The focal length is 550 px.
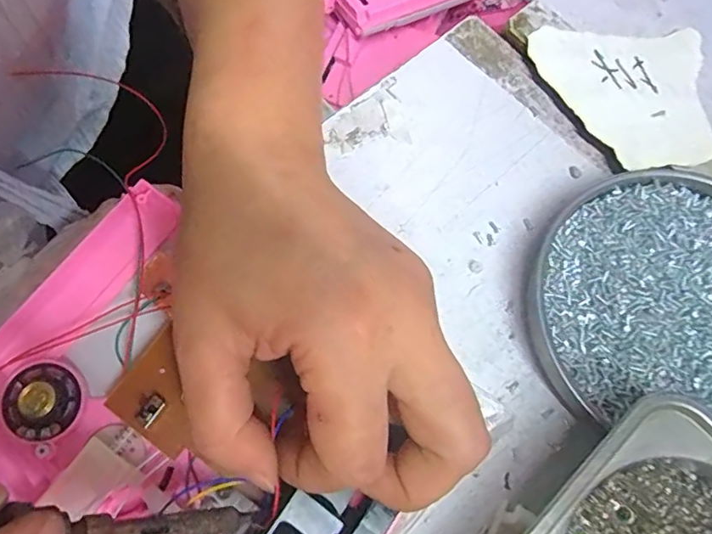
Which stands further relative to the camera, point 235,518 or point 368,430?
point 235,518

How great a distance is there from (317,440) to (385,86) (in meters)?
0.217

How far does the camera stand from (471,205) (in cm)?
29.5

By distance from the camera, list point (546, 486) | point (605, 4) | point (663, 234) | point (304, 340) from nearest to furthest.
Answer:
point (304, 340), point (546, 486), point (663, 234), point (605, 4)

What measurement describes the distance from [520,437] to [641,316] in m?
0.083

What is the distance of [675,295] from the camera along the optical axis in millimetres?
284

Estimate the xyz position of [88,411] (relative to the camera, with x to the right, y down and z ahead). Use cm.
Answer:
(-10.6, 5.7, 20.7)

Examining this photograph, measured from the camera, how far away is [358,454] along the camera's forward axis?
155mm

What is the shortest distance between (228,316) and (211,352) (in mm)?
14

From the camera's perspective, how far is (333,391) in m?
0.150

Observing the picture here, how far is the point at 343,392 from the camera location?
15.0cm

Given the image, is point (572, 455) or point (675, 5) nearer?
point (572, 455)

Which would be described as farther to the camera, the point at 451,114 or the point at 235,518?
the point at 451,114

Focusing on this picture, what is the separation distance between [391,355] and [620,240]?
0.180 metres

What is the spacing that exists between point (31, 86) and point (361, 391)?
0.694ft

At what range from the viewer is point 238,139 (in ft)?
0.593

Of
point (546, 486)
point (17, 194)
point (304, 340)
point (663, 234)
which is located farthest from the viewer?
point (663, 234)

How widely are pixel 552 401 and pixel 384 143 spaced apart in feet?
0.504

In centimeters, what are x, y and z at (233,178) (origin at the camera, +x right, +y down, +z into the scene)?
(-4.0, -2.9, 17.4)

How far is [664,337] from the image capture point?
0.275 m

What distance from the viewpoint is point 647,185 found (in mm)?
285

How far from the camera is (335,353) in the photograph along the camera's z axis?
0.485 ft

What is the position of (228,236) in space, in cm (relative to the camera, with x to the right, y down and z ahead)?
(-3.9, -0.9, 16.3)
